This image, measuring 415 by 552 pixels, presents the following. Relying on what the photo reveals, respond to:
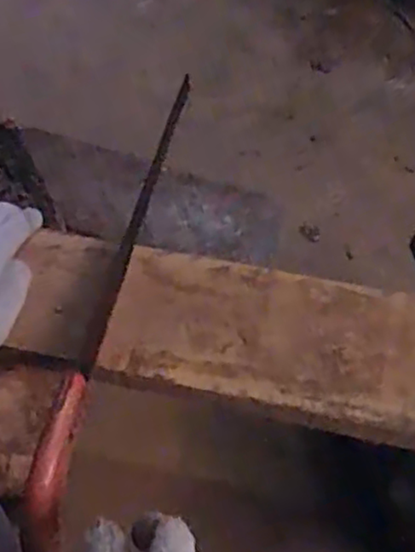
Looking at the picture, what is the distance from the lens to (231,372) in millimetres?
537

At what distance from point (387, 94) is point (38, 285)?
0.89m

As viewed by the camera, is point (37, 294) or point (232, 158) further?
point (232, 158)

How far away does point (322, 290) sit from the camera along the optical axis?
57.9cm

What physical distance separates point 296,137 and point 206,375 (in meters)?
0.80

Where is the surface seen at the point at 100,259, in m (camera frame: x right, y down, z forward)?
(-0.096, -0.015, 0.597)

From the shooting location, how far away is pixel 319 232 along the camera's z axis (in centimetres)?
114.4

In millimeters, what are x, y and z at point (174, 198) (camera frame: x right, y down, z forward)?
(-55, -128, 1104)

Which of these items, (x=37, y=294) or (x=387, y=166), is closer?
(x=37, y=294)

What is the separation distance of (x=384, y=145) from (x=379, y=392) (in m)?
0.79

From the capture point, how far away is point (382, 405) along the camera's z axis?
1.712ft

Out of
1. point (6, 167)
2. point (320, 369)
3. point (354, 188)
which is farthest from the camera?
point (354, 188)

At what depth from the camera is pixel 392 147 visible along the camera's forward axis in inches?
48.09

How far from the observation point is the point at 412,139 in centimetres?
122.4

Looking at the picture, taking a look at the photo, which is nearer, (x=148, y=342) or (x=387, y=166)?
(x=148, y=342)

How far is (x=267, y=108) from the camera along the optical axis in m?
1.26

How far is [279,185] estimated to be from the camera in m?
1.21

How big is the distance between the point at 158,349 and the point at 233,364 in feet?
0.21

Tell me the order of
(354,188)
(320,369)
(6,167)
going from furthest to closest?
1. (354,188)
2. (6,167)
3. (320,369)

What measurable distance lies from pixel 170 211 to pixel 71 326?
1.800 feet

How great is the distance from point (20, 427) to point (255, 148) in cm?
74.5

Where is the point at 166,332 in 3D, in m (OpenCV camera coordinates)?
(-0.034, 0.047, 0.556)

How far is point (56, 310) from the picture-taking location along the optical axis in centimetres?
56.7
